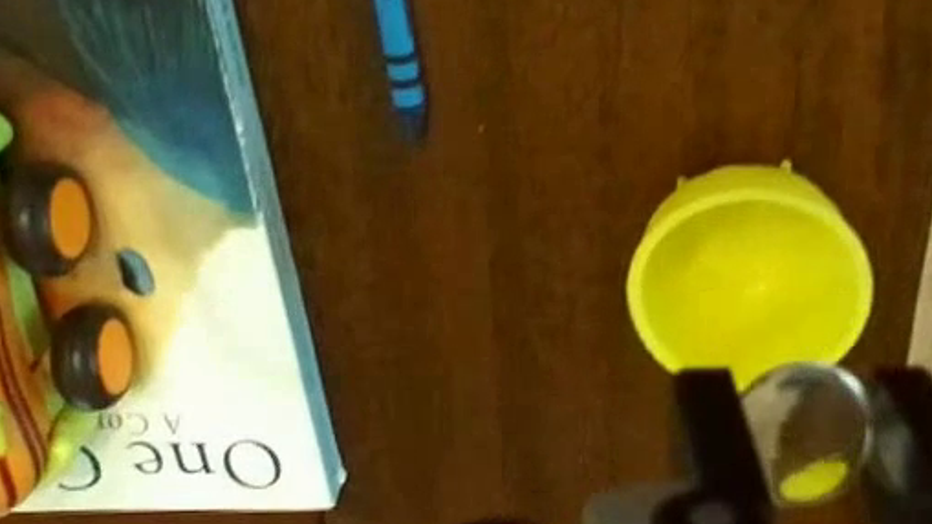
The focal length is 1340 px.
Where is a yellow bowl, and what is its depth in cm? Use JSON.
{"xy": [751, 261], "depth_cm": 34.1}
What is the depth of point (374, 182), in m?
0.360
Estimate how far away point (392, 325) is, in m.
0.384
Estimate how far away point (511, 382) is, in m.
0.391
